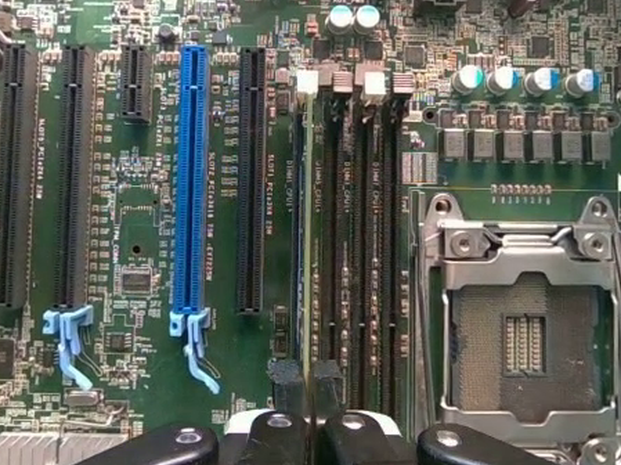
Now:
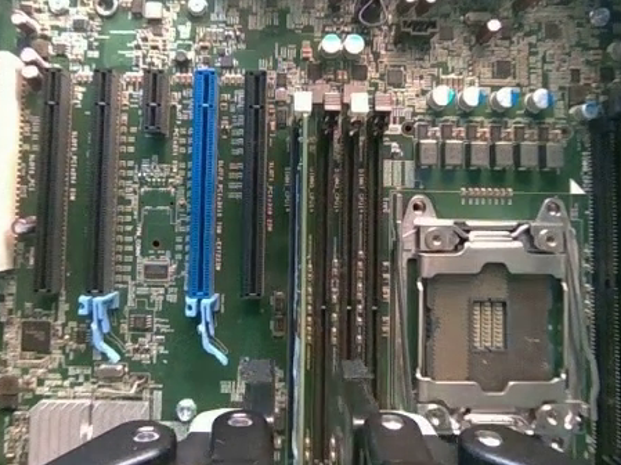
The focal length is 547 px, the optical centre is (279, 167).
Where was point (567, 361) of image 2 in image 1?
[617, 387]
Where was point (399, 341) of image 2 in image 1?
[420, 362]
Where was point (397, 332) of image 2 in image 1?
[418, 353]
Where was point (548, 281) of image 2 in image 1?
[594, 293]
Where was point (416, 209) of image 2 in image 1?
[440, 209]
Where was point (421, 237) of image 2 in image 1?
[446, 241]
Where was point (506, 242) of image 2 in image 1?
[545, 248]
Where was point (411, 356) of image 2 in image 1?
[435, 381]
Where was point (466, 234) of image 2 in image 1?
[499, 238]
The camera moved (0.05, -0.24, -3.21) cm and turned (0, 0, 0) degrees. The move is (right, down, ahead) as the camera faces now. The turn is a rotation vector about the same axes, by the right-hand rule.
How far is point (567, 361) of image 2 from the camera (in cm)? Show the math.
Same point in image 1: (617, 387)
Lens distortion: small
Without the rotation = (617, 387) rotated by (0, 0, 0) degrees = (617, 387)
Parallax in x = 617 - 567 = 50 px
Pixels from centre = 617 - 279 = 338 px
Depth = (focal length * move right - pixels from centre * move ahead) / parallax = (547 * 0.05 - 338 * (-3.21)) / 50 = (27.35 - (-1084.98)) / 50 = 1112.33 / 50 = 22.2 cm
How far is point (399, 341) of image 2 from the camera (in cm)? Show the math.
Same point in image 1: (420, 362)
Lens distortion: small
Without the rotation = (420, 362) rotated by (0, 0, 0) degrees = (420, 362)
Parallax in x = 420 - 399 = 21 px
Pixels from centre = 420 - 279 = 141 px
Depth = (focal length * move right - pixels from centre * move ahead) / parallax = (547 * 0.05 - 141 * (-3.21)) / 21 = (27.35 - (-452.61)) / 21 = 479.96 / 21 = 22.9 cm
